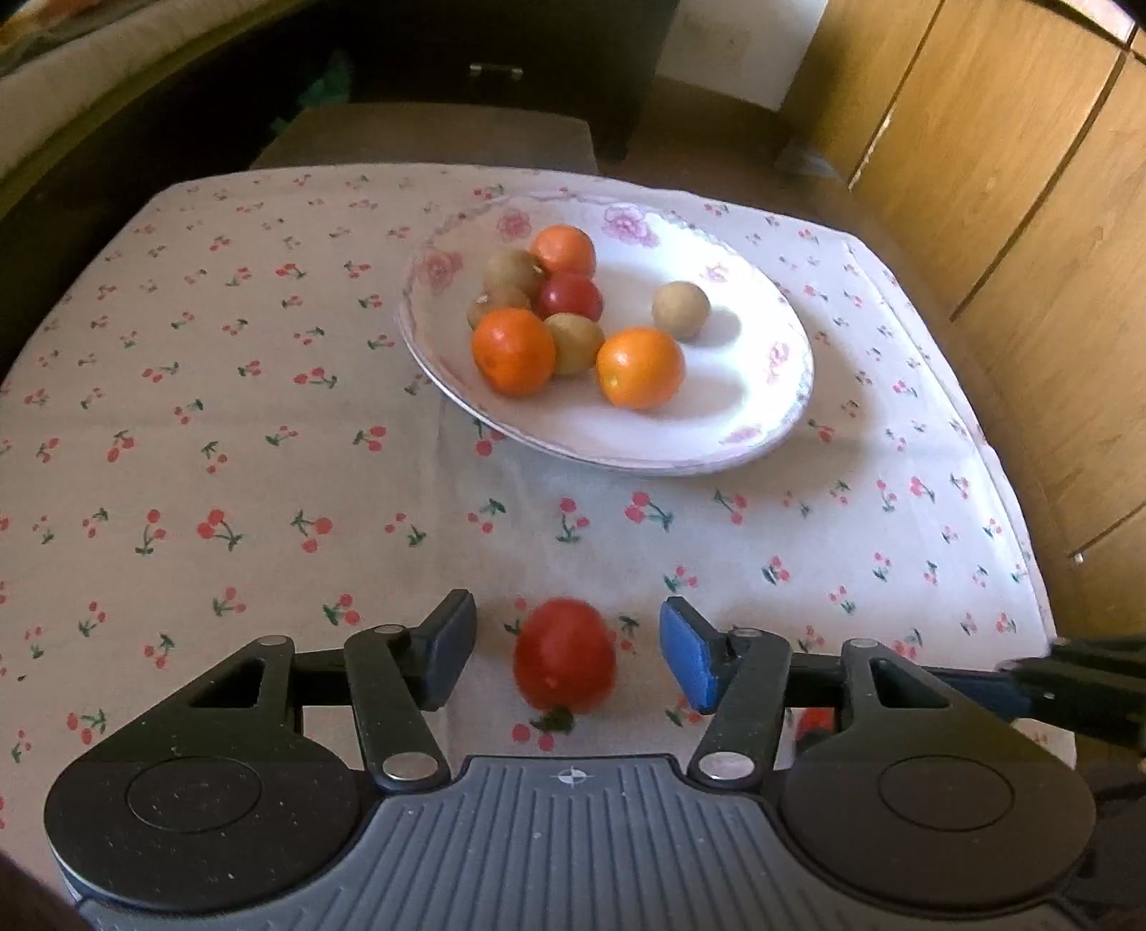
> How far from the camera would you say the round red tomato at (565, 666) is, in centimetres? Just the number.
14.0
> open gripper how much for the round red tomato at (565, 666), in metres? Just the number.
0.029
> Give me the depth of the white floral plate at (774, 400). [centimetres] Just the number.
21.5
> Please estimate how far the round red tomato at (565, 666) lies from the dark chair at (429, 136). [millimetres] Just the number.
415
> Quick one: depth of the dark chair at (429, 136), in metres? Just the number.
0.360
